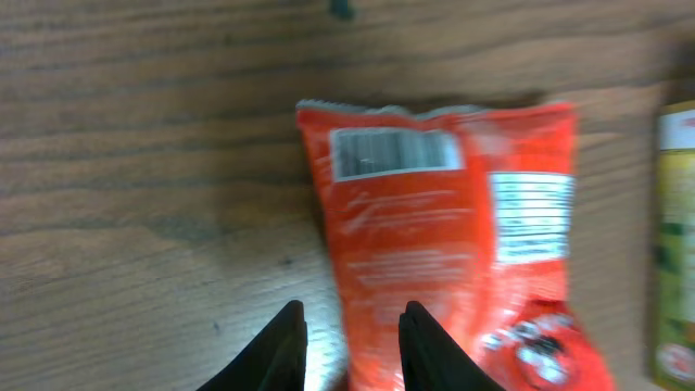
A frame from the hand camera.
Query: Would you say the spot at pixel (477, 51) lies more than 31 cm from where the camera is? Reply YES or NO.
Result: NO
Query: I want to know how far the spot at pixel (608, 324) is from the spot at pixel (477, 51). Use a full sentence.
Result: A string stretched from the spot at pixel (608, 324) to the spot at pixel (477, 51) would measure 14.2 cm.
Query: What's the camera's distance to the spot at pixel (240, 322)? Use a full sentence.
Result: The spot at pixel (240, 322) is at a depth of 14.3 cm.
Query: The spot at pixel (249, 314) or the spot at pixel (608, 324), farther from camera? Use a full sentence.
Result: Looking at the spot at pixel (249, 314) and the spot at pixel (608, 324), the one further back is the spot at pixel (608, 324).
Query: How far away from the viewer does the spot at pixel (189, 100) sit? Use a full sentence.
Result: The z-distance from the camera to the spot at pixel (189, 100) is 13.9 cm.
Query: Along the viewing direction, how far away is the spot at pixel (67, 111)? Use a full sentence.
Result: The photo places the spot at pixel (67, 111) at a depth of 13.2 cm.
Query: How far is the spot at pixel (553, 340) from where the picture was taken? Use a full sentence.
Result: The z-distance from the camera to the spot at pixel (553, 340) is 12.8 cm.
